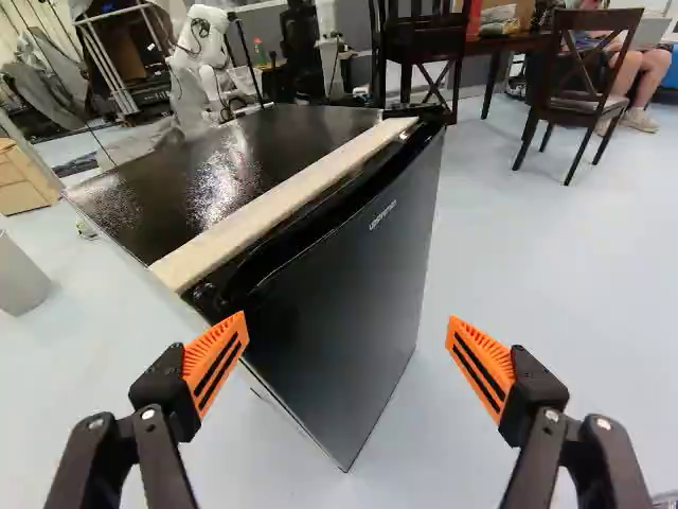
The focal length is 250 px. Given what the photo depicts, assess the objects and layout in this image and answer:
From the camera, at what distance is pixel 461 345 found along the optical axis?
162 mm

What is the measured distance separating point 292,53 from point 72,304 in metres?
2.427

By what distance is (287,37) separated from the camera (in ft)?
6.759

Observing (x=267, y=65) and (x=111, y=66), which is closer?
(x=267, y=65)

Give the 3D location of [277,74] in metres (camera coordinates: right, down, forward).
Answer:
(-0.668, -1.745, 2.304)

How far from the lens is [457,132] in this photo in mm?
2543

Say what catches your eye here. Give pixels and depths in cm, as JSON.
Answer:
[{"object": "pale strip", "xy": [289, 197], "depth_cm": 26.7}, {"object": "smooth wooden chair", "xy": [580, 104], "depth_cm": 146.0}, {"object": "fridge", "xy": [360, 285], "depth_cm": 36.1}]

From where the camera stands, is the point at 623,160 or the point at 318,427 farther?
the point at 623,160

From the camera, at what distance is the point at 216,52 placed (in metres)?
1.951

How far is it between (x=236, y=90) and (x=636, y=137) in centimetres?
340.0

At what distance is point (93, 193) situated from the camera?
0.340m

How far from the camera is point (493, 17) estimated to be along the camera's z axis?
67.31 inches

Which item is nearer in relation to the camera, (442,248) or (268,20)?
(442,248)

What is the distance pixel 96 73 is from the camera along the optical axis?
3904 mm

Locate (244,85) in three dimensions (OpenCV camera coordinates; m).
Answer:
(-0.888, -1.509, 2.109)

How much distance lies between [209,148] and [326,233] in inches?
12.38

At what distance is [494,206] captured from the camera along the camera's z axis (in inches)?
61.93

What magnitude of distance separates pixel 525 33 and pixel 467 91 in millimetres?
1688
